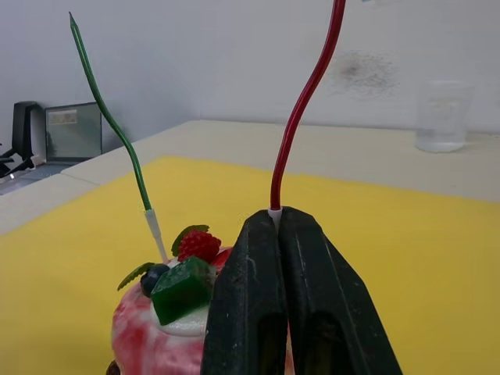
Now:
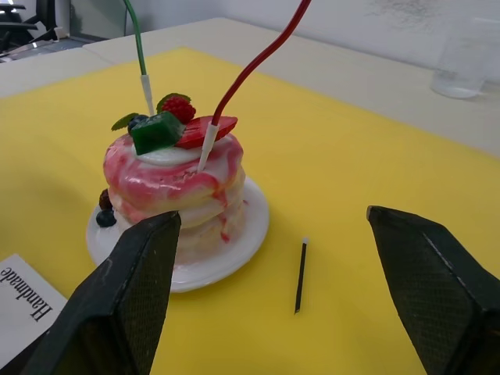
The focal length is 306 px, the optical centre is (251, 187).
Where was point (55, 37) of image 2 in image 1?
[32, 165]
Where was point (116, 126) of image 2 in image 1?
[123, 283]
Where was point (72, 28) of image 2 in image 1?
[48, 154]
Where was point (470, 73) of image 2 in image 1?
[451, 128]
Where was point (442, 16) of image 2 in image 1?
[402, 83]
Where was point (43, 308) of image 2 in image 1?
out of view
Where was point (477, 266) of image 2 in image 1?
on the gripper
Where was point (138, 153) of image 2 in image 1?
[163, 322]
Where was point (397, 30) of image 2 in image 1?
[364, 102]
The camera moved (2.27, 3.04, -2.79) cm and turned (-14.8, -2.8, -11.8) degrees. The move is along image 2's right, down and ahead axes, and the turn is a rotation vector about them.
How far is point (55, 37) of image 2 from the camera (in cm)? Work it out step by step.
Same point in image 1: (32, 165)
Lens distortion: small
Corrected for the turn = (32, 165) rotated by (14.8, 2.8, 11.8) degrees = (57, 39)
Disparity in x = 57 - 55 = 2 px, too small to triangulate
Depth ≈ 111.8 cm
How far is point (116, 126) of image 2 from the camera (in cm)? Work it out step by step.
Same point in image 1: (123, 283)
Lens distortion: small
Corrected for the turn = (123, 283) rotated by (14.8, 2.8, 11.8) degrees = (136, 176)
Disparity in y = 176 - 126 = 50 px
Pixels from centre = 176 - 187 = -11 px
Depth = (focal length · move down - pixels from centre · move ahead) / disparity = (306 · 3.04 - (-11) · (-2.79)) / 50 = (930.24 - 30.69) / 50 = 899.55 / 50 = 18.0 cm
